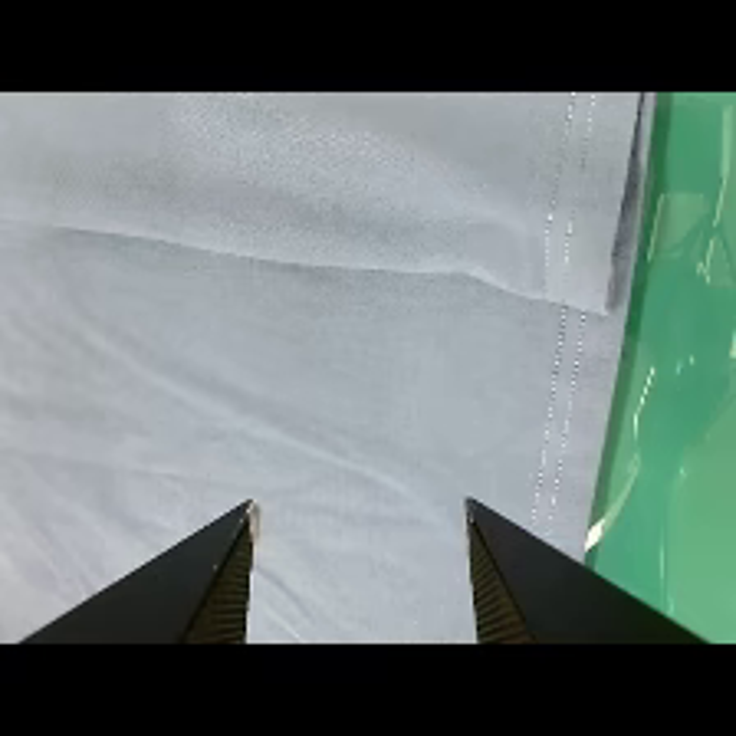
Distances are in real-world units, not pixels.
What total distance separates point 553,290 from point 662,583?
0.119 metres

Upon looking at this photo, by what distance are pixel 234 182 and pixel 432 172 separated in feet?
0.251

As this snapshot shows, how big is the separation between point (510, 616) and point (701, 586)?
18.1 cm

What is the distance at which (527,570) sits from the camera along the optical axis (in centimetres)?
13.1

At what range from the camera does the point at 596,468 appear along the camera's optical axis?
278 mm

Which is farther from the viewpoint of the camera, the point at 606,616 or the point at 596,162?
the point at 596,162

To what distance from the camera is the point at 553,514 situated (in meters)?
0.289

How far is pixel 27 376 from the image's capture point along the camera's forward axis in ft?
1.178

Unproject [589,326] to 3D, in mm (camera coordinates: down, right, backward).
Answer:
(-29, 94, -263)

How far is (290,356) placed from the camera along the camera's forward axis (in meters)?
0.306

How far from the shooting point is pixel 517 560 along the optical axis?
0.136 meters

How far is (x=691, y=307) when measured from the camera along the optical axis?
0.250m

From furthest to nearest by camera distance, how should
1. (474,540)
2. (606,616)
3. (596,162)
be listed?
1. (596,162)
2. (474,540)
3. (606,616)

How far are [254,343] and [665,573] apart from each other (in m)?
0.181

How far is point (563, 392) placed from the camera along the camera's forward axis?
0.273 m

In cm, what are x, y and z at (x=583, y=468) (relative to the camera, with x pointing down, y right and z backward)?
(2.2, 9.8, -28.0)

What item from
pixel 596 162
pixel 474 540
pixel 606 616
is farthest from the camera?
pixel 596 162

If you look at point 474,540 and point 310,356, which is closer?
point 474,540

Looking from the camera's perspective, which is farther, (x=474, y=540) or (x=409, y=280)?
(x=409, y=280)

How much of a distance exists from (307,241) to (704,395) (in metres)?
0.151

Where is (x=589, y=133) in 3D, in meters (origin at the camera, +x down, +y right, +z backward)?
(-0.088, 0.086, -0.241)

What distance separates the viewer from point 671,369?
259 mm

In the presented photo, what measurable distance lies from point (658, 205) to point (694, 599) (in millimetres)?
145
